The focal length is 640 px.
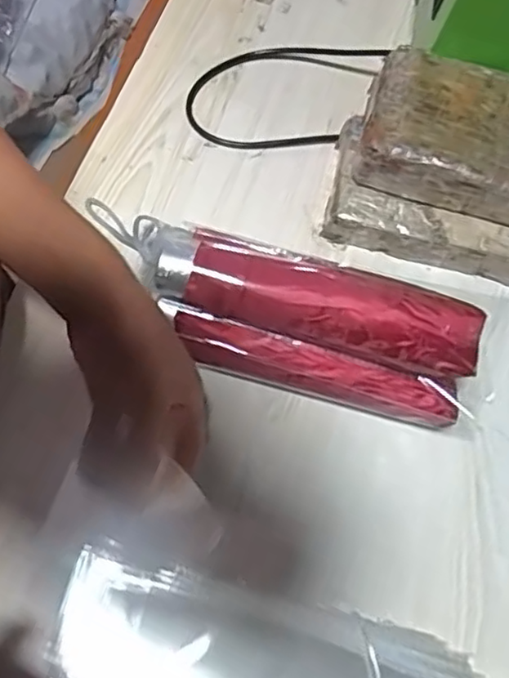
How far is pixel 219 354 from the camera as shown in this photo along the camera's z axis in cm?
51.2

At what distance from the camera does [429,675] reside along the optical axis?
506mm

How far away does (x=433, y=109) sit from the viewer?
0.508 metres

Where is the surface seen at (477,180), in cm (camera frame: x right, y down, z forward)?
(16.7, -12.4, 49.9)

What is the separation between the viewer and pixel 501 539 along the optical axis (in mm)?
540

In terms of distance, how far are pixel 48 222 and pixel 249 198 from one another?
0.814 feet

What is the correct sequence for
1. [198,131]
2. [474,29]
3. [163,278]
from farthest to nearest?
[198,131]
[474,29]
[163,278]

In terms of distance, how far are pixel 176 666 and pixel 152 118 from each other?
447 millimetres

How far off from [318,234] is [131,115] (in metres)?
0.215

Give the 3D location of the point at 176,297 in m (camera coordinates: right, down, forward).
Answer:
(-0.061, -0.035, 0.495)

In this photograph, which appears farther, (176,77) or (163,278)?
(176,77)

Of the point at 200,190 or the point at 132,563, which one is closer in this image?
the point at 132,563

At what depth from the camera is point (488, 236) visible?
537mm

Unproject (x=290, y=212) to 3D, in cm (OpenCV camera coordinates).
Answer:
(3.2, -11.8, 58.4)

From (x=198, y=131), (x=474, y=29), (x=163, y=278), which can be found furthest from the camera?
(x=198, y=131)

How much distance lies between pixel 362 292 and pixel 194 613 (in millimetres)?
258

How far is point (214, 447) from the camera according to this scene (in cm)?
53.7

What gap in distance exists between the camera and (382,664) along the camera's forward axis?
0.504 meters

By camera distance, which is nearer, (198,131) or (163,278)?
(163,278)

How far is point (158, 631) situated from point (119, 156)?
39.0 centimetres

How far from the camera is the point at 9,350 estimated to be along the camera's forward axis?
1.786ft

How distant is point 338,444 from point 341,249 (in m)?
0.165

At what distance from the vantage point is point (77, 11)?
1242 mm
